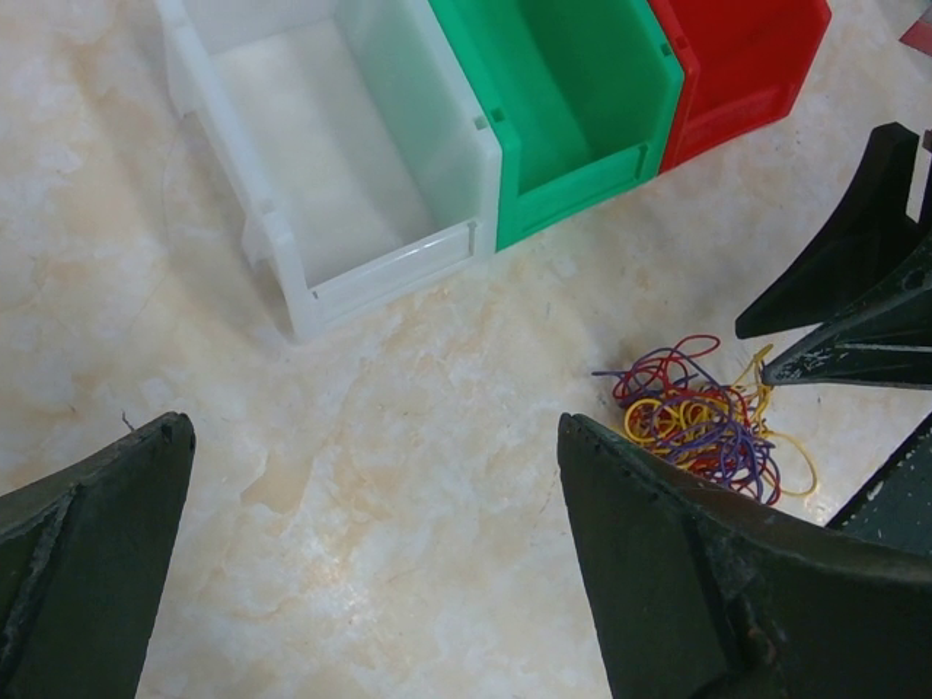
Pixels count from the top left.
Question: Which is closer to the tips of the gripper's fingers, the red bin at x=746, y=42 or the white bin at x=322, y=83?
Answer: The white bin.

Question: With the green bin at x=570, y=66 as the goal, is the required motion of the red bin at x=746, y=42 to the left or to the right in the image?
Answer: Left.

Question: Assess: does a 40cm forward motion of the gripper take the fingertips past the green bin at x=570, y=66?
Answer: Yes.

